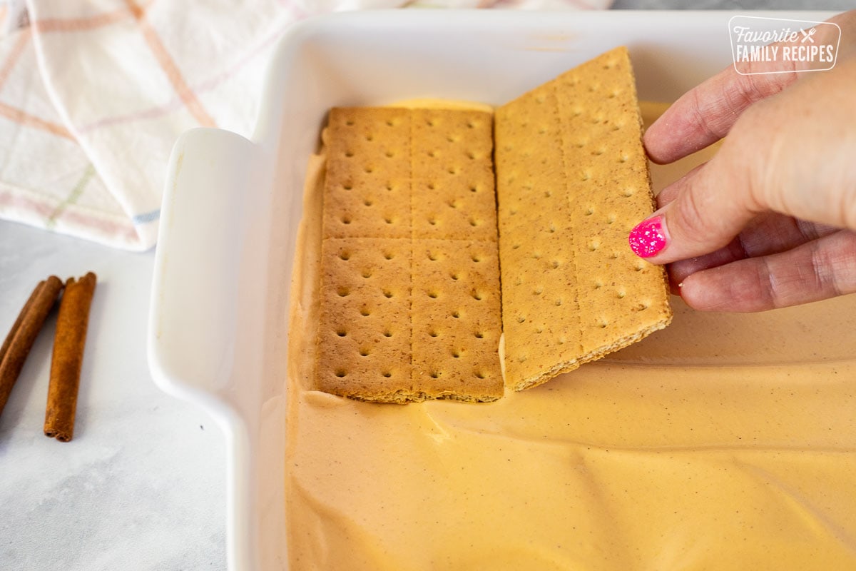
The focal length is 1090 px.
Q: wondering how long the cinnamon stick at [68, 357] is
In cm, please. No need to be exact. Digits only.
A: 7
Q: I need the width of the graham cracker at [574, 222]. In cm, please. No need to be exact. Digits only.
A: 5
Q: Report the depth value at the graham cracker at [574, 222]. In cm, please. No need to be exact. Digits only.
A: 39
